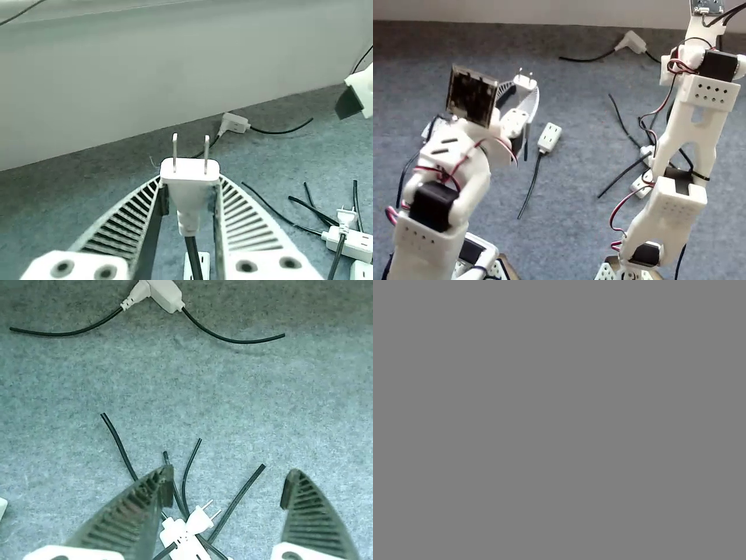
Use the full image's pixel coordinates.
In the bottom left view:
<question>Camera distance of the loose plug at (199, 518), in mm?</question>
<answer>approx. 259 millimetres</answer>
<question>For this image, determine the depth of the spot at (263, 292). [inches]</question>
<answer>approx. 13.0 inches</answer>
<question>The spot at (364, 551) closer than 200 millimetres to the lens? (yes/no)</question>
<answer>no</answer>
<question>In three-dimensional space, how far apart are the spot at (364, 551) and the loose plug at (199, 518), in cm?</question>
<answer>approx. 19.5 centimetres</answer>
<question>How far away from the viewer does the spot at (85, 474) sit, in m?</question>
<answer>approx. 0.276 metres</answer>
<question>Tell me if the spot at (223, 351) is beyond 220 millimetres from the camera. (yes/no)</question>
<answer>yes</answer>
